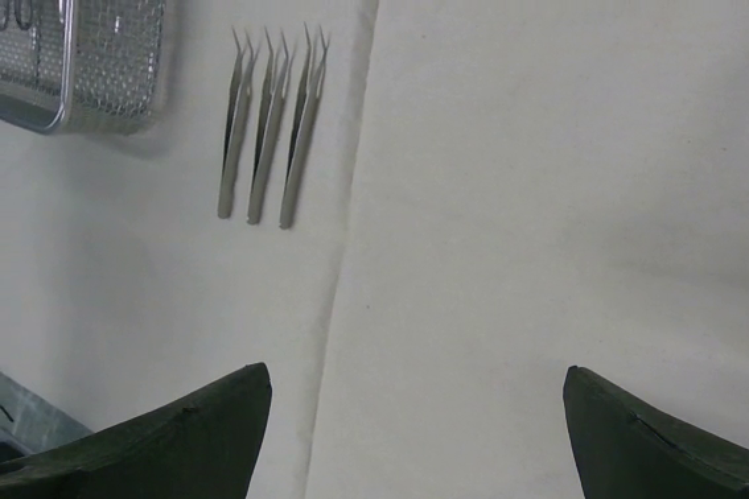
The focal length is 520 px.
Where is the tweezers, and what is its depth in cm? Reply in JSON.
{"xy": [242, 75], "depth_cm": 33.5}
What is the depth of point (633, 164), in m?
0.237
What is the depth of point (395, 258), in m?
0.301
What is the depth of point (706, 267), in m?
0.229
